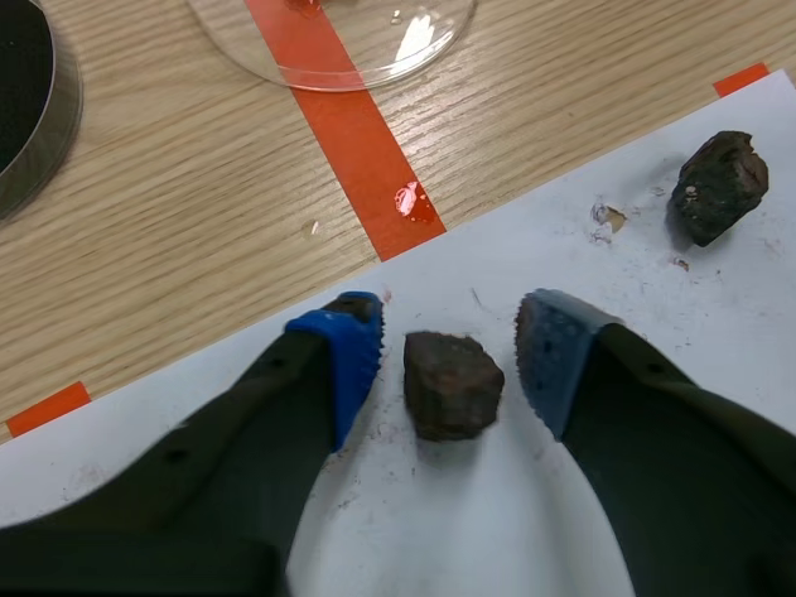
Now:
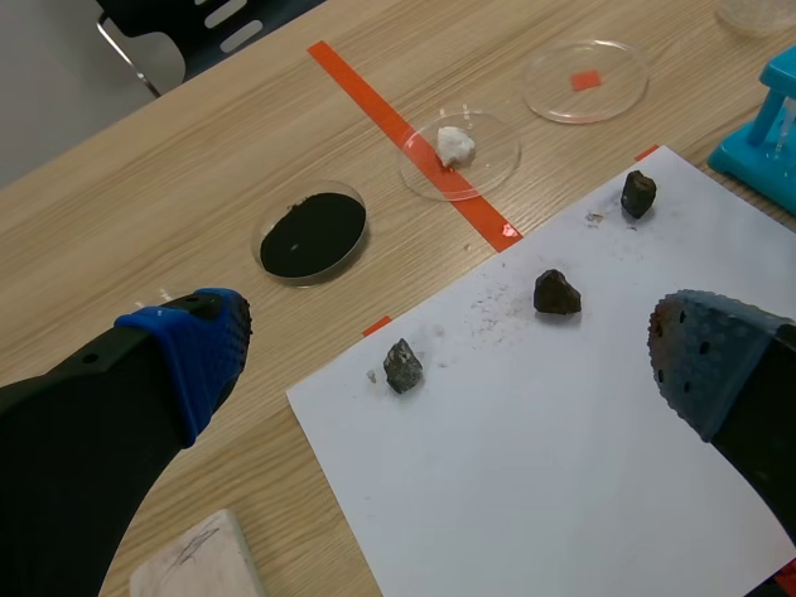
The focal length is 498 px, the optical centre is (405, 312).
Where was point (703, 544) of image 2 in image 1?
out of view
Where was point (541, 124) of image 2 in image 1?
out of view
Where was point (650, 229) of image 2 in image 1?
[715, 273]
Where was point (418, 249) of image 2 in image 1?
[191, 205]
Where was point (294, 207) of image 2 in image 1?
out of view
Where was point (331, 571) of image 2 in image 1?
out of view
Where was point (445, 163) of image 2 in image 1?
out of view
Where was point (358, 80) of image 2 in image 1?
out of view
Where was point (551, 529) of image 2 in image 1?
out of view
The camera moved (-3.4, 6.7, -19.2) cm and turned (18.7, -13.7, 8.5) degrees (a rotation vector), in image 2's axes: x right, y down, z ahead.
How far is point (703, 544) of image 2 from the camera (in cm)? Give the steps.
Same point in image 1: out of view, so can't triangulate
Estimated depth ≈ 22.0 cm
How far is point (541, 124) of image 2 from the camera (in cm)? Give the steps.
Same point in image 1: out of view, so can't triangulate
Estimated depth ≈ 36.9 cm
